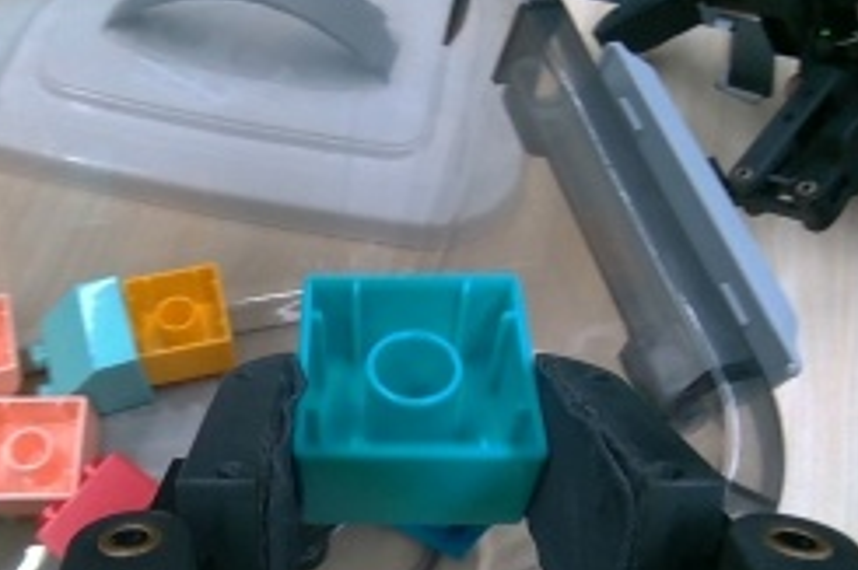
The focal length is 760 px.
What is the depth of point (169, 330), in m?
0.245
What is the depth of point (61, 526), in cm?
20.7
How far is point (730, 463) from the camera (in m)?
0.128
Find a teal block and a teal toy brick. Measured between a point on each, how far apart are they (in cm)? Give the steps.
Teal block: at (89, 354), depth ≈ 22.8 cm
Teal toy brick: at (418, 431), depth ≈ 10.7 cm
Offset across the image ≈ 8.9 cm
Depth offset = 22.8 - 10.7 = 12.1 cm
Total distance = √(offset across the image² + depth offset²) = √(8.9² + 12.1²) = 15.0 cm
